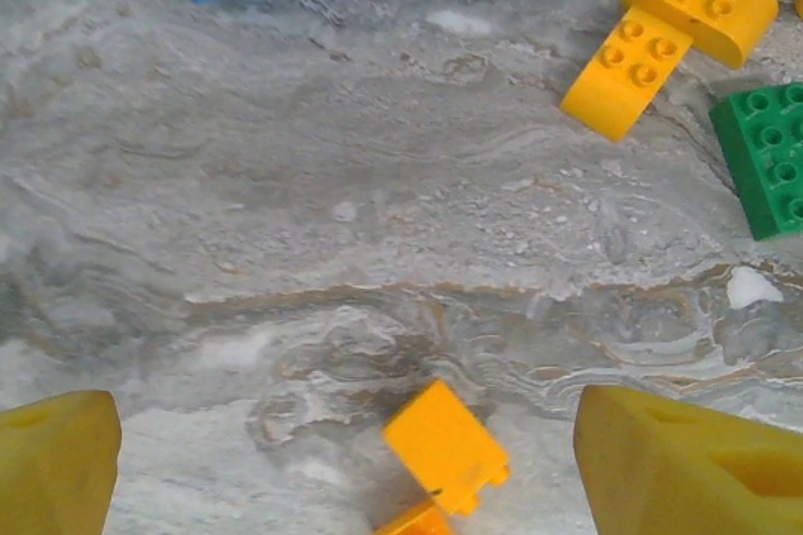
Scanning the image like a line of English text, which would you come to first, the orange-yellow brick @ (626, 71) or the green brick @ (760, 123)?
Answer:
The orange-yellow brick.
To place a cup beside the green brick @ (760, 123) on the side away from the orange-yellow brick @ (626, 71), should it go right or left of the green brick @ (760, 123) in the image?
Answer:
Right.
